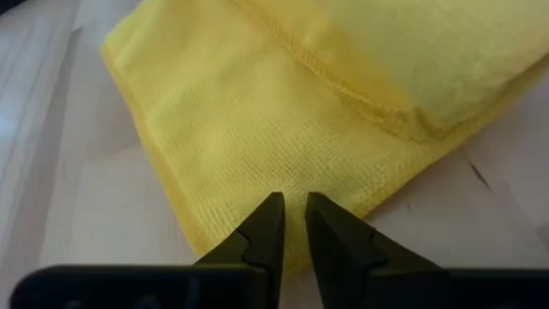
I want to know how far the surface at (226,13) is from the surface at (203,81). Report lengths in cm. ~4.4 centimeters.
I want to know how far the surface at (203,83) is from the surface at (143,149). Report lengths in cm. ~5.0 centimeters.
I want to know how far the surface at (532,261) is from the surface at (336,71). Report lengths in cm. ~9.1 centimeters.
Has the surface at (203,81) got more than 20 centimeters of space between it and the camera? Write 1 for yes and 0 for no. 0
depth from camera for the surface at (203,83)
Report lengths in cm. ~15.0 centimeters.
